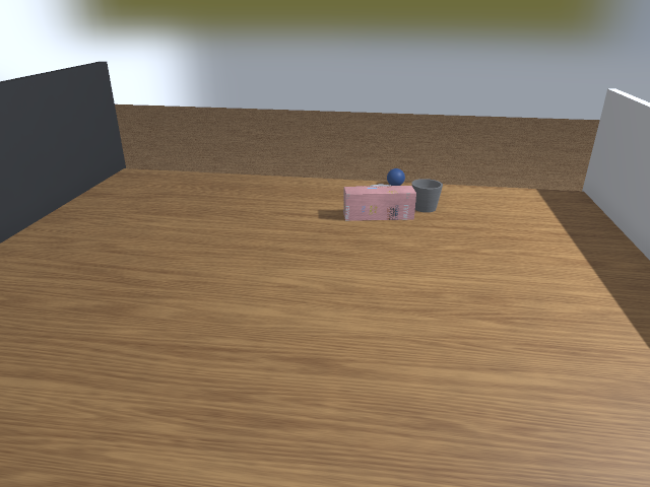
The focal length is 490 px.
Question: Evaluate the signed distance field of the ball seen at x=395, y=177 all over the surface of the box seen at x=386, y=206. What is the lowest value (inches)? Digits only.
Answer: 6.3

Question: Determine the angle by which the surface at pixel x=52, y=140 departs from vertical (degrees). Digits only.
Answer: 0

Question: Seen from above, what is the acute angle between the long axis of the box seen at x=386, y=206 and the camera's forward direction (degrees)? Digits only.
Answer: 87

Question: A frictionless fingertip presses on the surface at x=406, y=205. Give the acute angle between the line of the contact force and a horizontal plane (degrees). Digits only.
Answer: 0

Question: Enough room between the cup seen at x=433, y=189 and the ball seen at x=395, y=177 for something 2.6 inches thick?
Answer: Yes.

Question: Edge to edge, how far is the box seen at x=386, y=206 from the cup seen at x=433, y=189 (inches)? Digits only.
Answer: 0.4

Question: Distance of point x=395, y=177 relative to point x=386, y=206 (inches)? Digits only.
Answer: 8.7

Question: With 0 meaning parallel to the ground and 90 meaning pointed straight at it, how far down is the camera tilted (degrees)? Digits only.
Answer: 26

